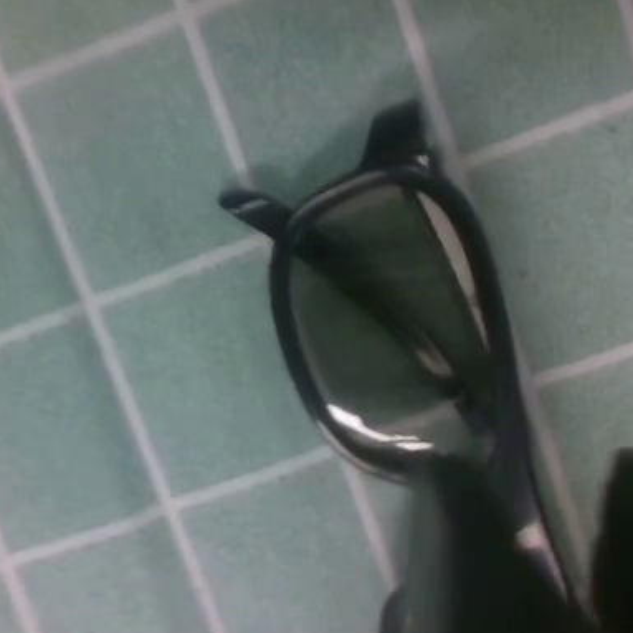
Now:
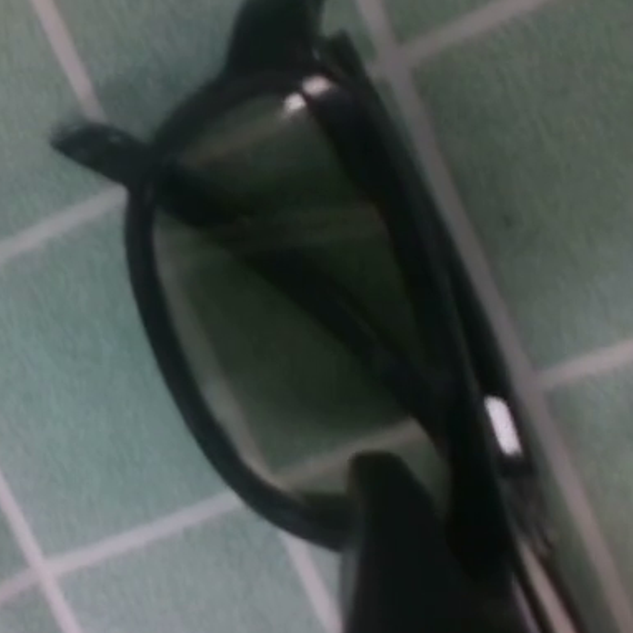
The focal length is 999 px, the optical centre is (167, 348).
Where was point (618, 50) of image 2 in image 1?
[600, 170]
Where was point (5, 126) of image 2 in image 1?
[182, 187]
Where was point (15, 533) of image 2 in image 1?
[156, 478]
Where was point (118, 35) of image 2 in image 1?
[269, 132]
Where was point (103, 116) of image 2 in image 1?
[253, 186]
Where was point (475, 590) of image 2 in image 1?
on the gripper
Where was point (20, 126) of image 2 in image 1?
[192, 188]
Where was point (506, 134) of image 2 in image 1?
[525, 219]
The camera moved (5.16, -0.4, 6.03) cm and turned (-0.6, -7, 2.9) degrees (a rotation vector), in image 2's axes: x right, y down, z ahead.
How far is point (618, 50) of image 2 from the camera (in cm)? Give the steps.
Match in image 1: (600, 170)
Lens distortion: small
Corrected for the turn = (600, 170) rotated by (0.6, 7, -2.9) degrees = (744, 121)
Parallax in x = 744 - 618 = 126 px
Pixels from centre = 744 - 167 = 577 px
Depth = (focal length * move right - pixels from centre * move ahead) / parallax = (999 * 5.16 - 577 * 6.03) / 126 = (5154.84 - 3479.31) / 126 = 1675.53 / 126 = 13.3 cm
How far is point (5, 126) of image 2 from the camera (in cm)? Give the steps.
Match in image 1: (182, 187)
Lens distortion: small
Corrected for the turn = (182, 187) rotated by (0.6, 7, -2.9) degrees = (296, 171)
Parallax in x = 296 - 5 = 291 px
Pixels from centre = 296 - 167 = 129 px
Depth = (focal length * move right - pixels from centre * move ahead) / parallax = (999 * 5.16 - 129 * 6.03) / 291 = (5154.84 - 777.87) / 291 = 4376.97 / 291 = 15.0 cm
